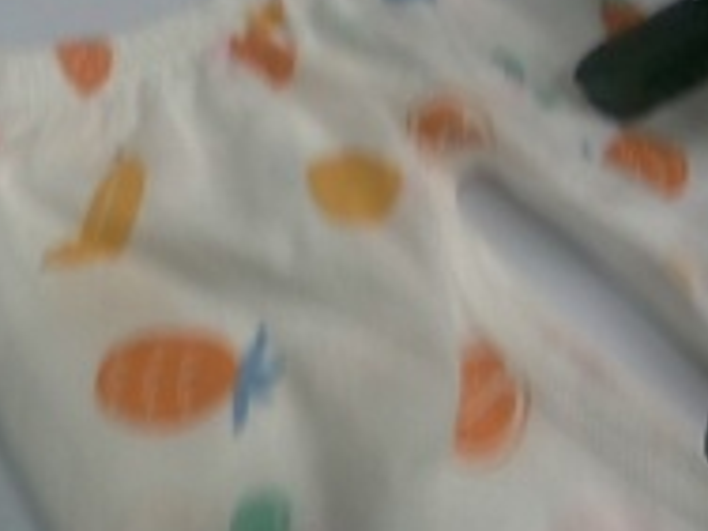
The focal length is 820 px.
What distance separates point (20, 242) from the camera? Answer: 196 mm
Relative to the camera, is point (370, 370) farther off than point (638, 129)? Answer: No
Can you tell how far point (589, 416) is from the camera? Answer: 209 mm
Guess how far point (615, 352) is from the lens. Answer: 226 mm
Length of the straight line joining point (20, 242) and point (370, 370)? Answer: 92 mm
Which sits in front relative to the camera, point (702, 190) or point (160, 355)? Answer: Point (160, 355)
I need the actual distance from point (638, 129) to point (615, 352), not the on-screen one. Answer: 91 mm
